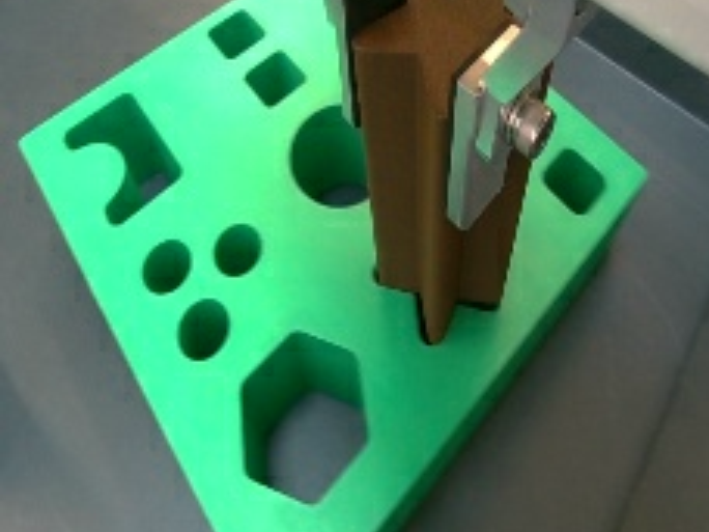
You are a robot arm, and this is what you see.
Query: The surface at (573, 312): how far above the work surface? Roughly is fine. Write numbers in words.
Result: zero millimetres
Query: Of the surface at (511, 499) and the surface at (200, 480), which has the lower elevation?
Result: the surface at (511, 499)
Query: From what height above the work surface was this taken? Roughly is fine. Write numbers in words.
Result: two hundred thirty-six millimetres
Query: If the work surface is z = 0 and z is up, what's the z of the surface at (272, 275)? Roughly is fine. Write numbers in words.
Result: forty-nine millimetres
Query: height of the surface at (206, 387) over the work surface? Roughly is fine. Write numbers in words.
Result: fifty millimetres
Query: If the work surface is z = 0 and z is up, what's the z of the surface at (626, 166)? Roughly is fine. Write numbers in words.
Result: forty-nine millimetres
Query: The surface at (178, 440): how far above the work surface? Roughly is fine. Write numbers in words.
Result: fifty millimetres
